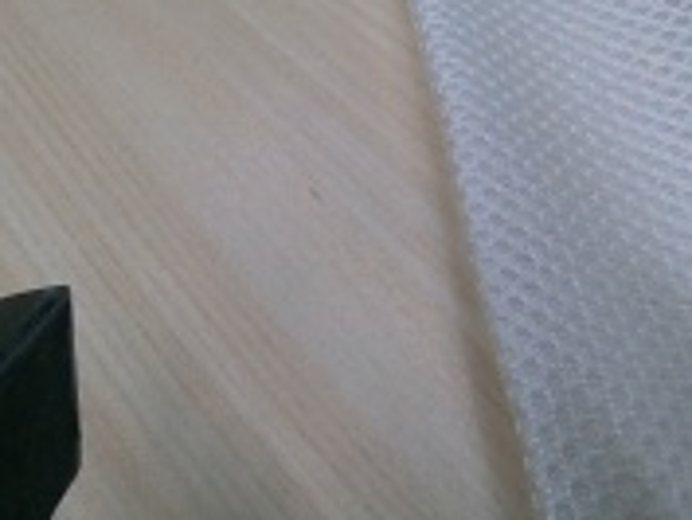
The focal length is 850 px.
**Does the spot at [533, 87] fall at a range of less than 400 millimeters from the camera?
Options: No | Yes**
Yes

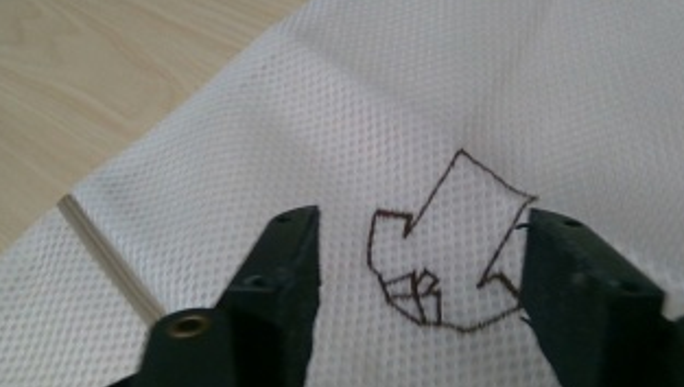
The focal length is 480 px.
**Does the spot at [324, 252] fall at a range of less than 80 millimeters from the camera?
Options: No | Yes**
No

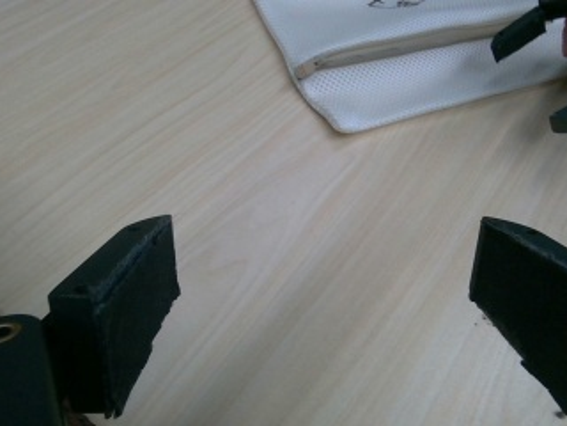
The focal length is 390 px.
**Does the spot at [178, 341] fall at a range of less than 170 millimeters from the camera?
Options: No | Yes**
No

